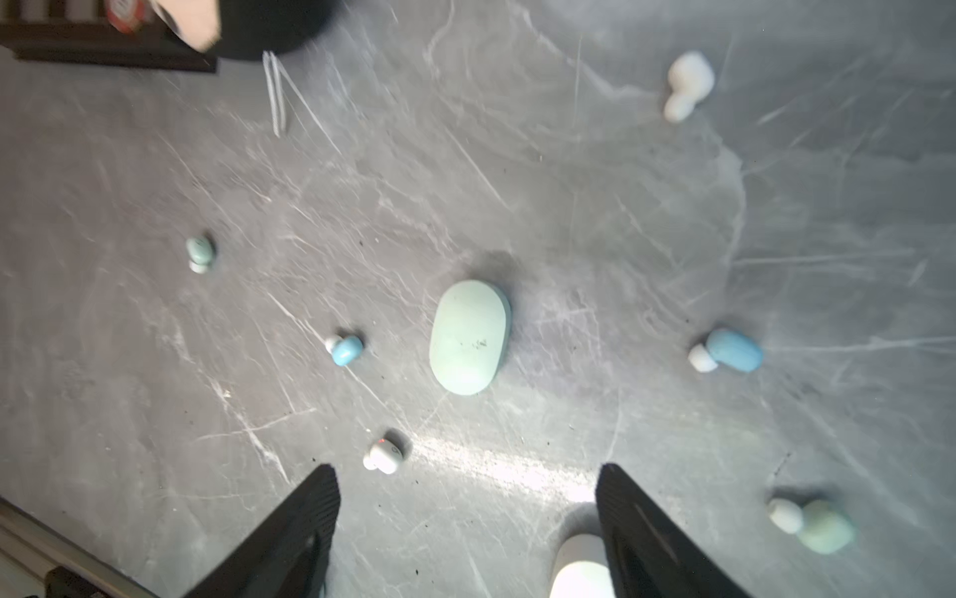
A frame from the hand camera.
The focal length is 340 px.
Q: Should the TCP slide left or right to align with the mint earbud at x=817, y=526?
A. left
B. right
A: B.
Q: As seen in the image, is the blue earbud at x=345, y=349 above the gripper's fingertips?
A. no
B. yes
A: B.
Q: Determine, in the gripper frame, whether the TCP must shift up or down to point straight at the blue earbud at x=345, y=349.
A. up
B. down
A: B.
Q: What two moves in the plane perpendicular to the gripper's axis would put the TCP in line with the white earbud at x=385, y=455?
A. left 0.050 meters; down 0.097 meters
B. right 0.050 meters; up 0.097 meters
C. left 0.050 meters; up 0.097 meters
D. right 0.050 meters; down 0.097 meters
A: A.
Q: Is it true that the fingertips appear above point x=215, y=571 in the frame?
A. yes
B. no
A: A.
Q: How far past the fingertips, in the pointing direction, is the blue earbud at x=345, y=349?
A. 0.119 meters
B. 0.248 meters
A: A.
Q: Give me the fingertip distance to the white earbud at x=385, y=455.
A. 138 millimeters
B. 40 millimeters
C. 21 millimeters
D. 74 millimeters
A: A.
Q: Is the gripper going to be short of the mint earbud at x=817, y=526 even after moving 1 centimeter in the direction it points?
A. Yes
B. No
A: A.
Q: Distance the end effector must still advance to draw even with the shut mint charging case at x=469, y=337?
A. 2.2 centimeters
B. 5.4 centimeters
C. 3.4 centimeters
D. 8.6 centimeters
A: D.
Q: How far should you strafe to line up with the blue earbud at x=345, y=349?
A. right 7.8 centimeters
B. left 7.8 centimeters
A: B.
